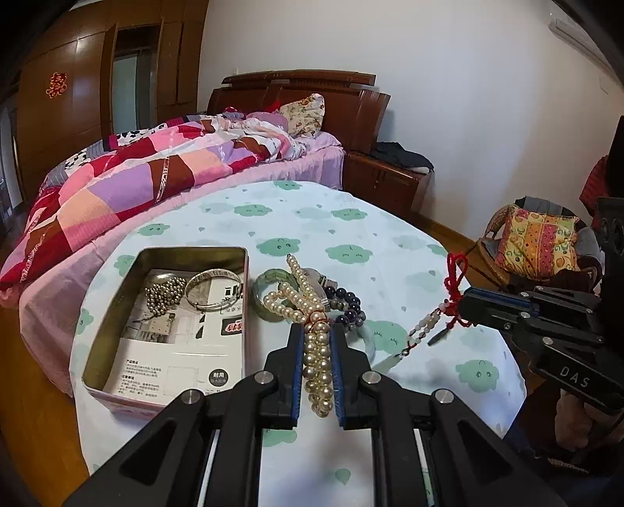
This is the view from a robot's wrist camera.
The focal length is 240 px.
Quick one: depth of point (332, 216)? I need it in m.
That's 0.445m.
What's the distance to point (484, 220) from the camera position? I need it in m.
About 1.434m.
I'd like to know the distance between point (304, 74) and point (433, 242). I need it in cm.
They're about 191.7cm apart.
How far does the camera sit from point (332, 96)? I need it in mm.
The camera is 1442mm from point (332, 96).
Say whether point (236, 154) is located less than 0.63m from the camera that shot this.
No.
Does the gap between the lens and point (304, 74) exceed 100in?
No.
